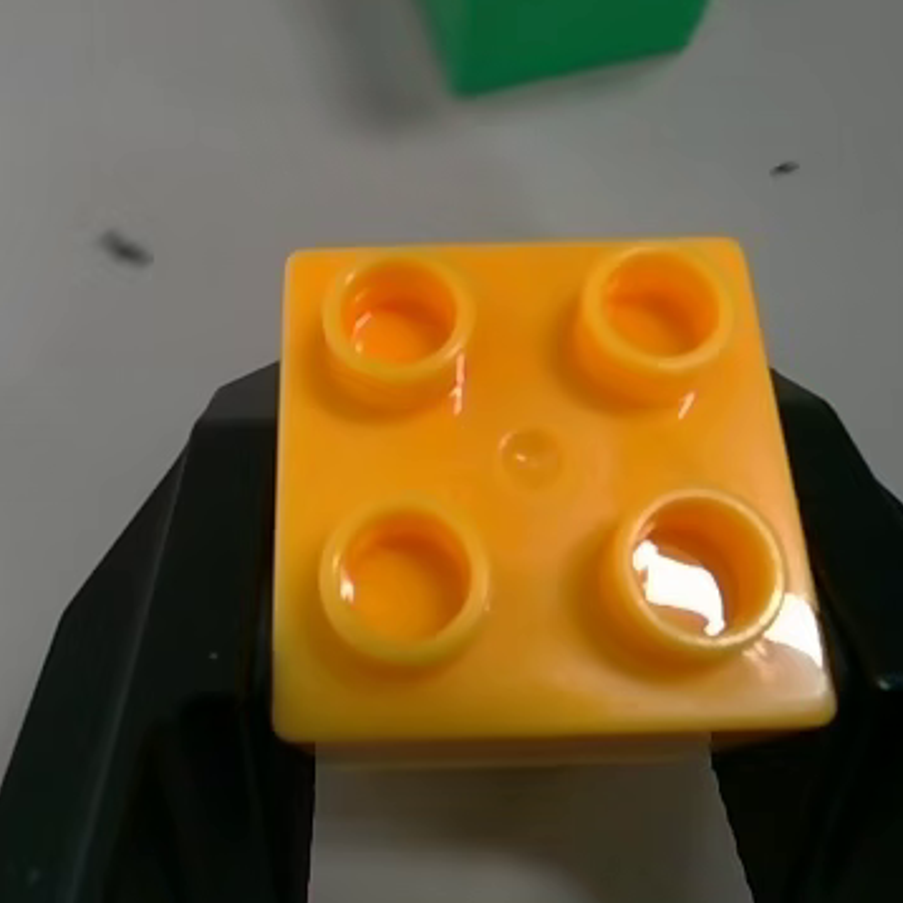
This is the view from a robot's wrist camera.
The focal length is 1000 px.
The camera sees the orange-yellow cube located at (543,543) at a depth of 2.5 in.
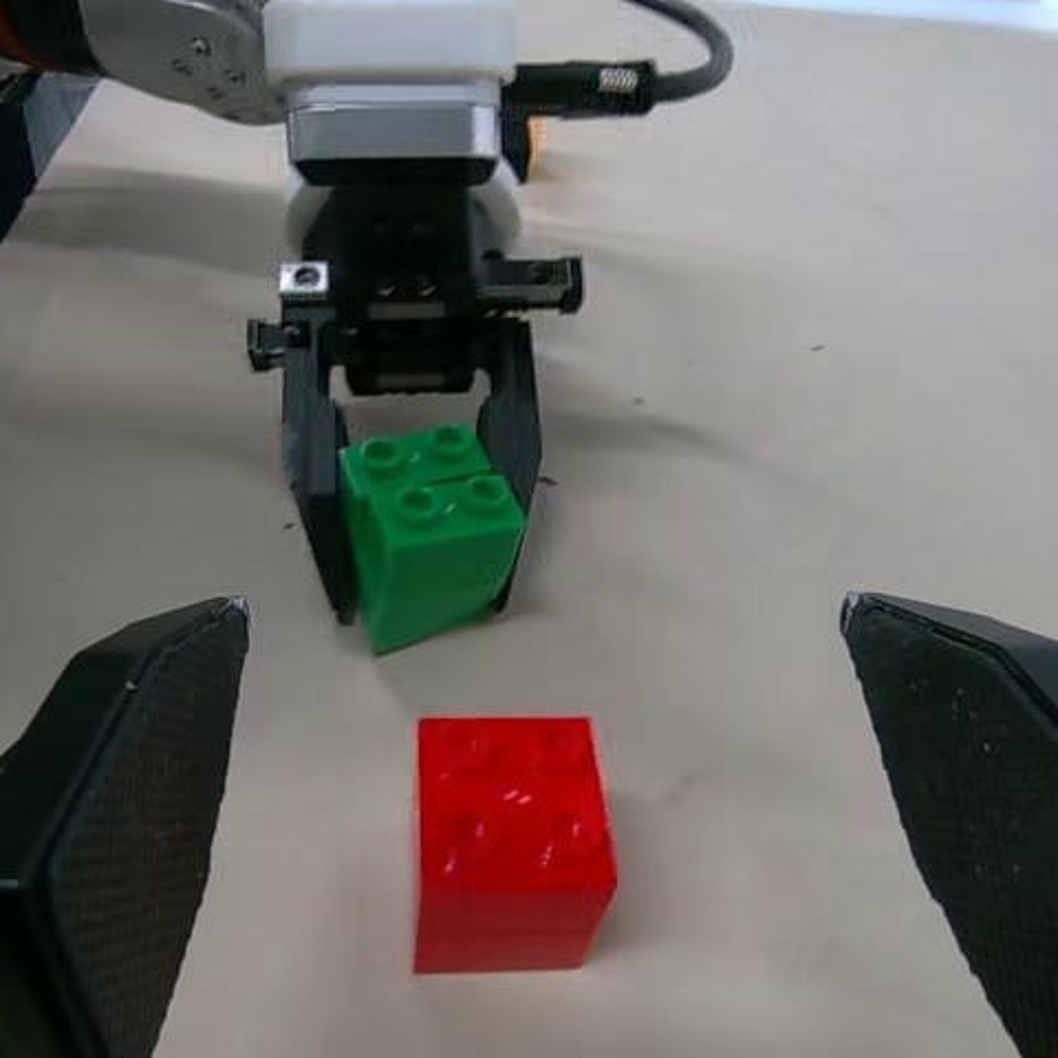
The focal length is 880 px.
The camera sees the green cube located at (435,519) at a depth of 7.1 in.
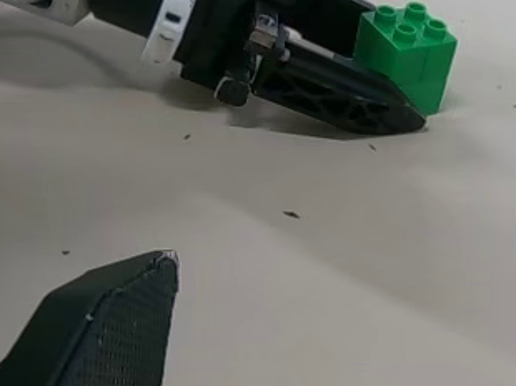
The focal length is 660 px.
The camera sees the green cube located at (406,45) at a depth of 10.4 in.
